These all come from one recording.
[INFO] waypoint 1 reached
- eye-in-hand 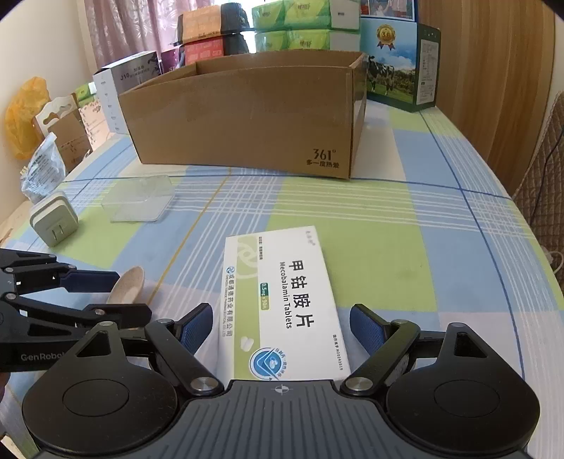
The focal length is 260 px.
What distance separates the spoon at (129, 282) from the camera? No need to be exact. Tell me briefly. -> Its depth is about 18 cm.
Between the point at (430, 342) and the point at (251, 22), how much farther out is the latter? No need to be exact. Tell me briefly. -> Depth difference is 39 cm.
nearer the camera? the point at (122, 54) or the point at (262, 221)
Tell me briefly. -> the point at (262, 221)
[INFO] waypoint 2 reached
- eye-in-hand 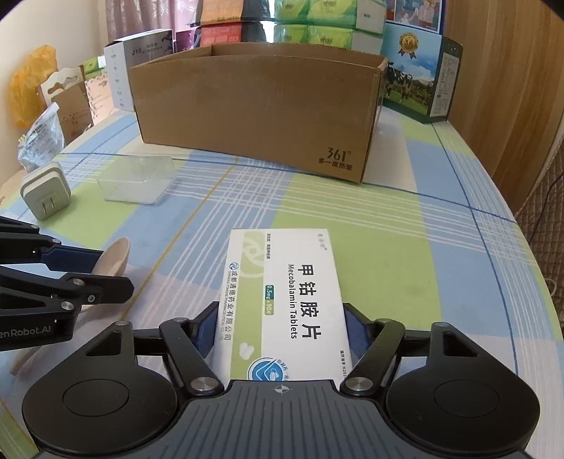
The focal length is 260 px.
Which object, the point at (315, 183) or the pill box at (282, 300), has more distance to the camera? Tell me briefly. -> My answer is the point at (315, 183).
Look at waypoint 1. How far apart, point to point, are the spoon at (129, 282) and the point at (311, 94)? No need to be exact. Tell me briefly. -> Around 23 cm, point to point.
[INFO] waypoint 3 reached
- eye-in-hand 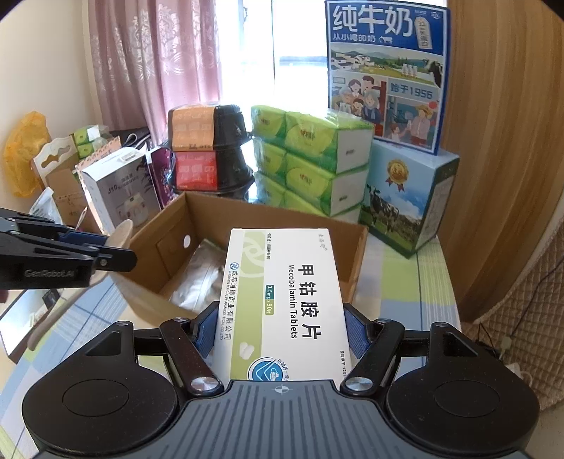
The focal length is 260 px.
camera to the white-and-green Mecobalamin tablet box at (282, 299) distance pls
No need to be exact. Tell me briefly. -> 13 cm from the camera.
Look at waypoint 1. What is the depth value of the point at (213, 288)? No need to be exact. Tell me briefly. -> About 20 cm from the camera.
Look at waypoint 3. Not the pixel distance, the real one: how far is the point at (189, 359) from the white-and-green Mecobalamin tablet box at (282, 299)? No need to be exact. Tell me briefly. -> Somewhere around 7 cm.
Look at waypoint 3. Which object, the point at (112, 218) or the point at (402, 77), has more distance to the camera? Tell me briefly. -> the point at (112, 218)
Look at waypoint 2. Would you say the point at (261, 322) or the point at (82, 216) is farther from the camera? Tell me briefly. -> That would be the point at (82, 216).
